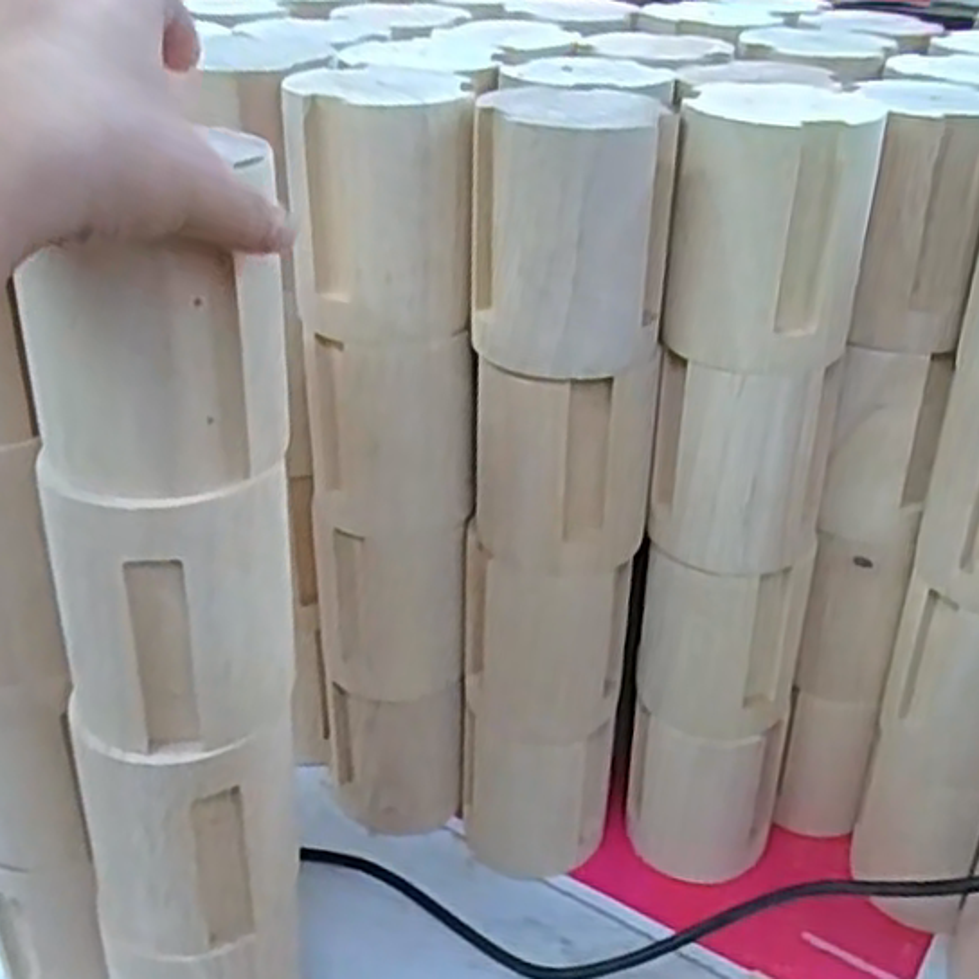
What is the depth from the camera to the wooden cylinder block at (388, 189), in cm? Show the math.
Edge pixels: (376, 68), (376, 341)
Actual size across the line of sight ≈ 11.7 cm
Size in the image = 341 - 68 = 273 px
Focal length ≈ 1130 px
Depth = focal length * actual size / size in the image = 1130 * 11.7 / 273 = 48.4 cm
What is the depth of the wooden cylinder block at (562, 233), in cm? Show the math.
Edge pixels: (573, 89), (573, 379)
Actual size across the line of sight ≈ 11.8 cm
Size in the image = 379 - 89 = 290 px
Depth = focal length * actual size / size in the image = 1130 * 11.8 / 290 = 46.0 cm
